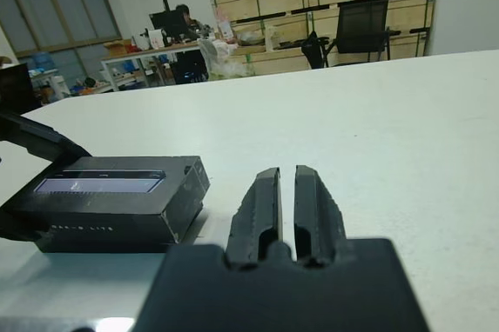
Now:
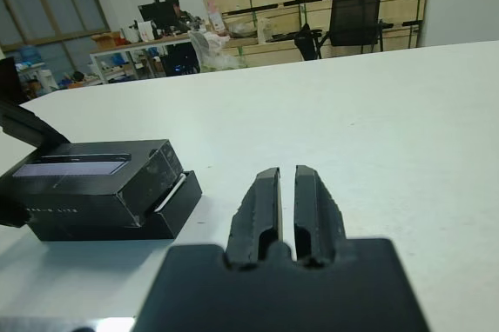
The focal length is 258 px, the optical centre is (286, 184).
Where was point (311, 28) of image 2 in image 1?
[318, 35]
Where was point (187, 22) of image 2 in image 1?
[197, 30]
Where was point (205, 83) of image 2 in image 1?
[214, 90]
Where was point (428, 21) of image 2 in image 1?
[435, 28]
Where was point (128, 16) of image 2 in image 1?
[139, 25]
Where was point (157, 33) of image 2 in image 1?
[167, 41]
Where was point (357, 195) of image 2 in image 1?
[361, 206]
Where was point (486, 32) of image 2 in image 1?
[494, 39]
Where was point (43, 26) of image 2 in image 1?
[56, 33]
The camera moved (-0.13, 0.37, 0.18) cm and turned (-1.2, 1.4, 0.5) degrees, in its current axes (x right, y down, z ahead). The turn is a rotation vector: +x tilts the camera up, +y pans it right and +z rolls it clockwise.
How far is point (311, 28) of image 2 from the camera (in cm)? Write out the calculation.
In image 1: (318, 35)
Lens distortion: small
With the camera's turn undone = (318, 35) rotated by (1.2, -1.4, -0.5) degrees = (311, 28)
Shift in x = 311 − 311 = 0 px, too small to triangulate
Depth ≈ 228.7 cm
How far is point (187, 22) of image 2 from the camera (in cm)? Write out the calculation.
In image 1: (197, 30)
Lens distortion: small
With the camera's turn undone = (197, 30) rotated by (1.2, -1.4, -0.5) degrees = (187, 22)
Shift in x = 187 − 187 = 0 px, too small to triangulate
Depth ≈ 295.5 cm
